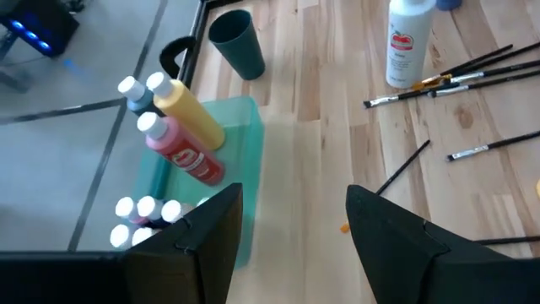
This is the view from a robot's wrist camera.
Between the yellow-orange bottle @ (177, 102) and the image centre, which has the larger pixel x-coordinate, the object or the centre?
The centre.

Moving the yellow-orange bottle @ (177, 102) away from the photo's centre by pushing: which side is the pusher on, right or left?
Right.

